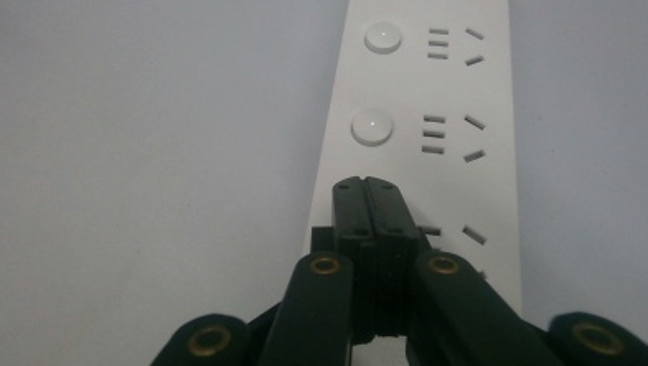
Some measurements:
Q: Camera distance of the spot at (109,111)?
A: About 17.4 centimeters.
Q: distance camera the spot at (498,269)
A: That's 10.7 centimeters.
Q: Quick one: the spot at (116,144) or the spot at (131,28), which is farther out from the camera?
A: The spot at (131,28) is further.
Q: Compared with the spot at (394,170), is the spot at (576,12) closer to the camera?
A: No.
